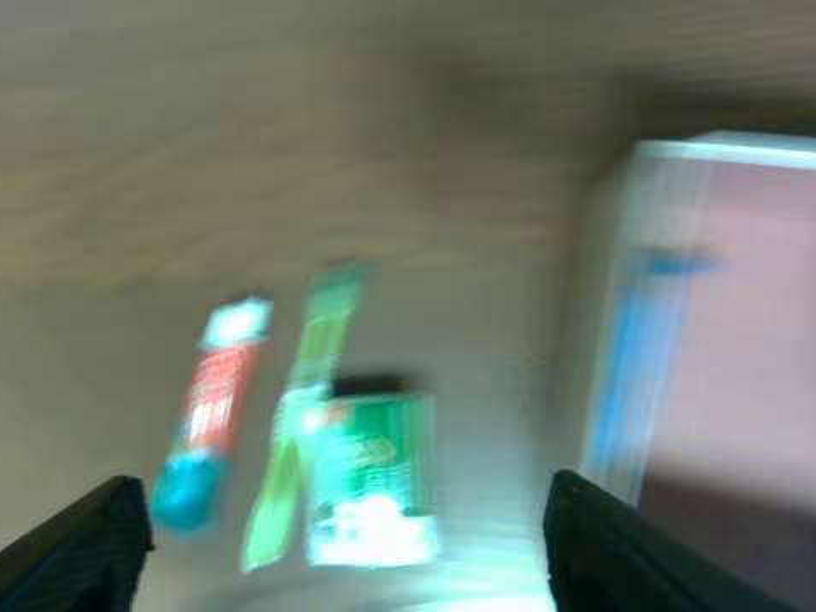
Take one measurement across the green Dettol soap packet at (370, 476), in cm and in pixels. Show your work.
Actual size ~ 10.0 cm
Edges: (368, 379), (373, 566)
Size in pixels = sqrt((373 - 368)**2 + (566 - 379)**2) = 187 px
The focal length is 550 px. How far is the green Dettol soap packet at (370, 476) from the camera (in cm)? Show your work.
Distance = focal length * actual size / size in pixels = 550 * 10.0 / 187 = 29.4 cm
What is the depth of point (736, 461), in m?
0.276
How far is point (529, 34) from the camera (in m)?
0.303
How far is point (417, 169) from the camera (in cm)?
31.6
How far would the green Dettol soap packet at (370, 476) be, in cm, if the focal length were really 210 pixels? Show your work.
Distance = focal length * actual size / size in pixels = 210 * 10.0 / 187 = 11.2 cm
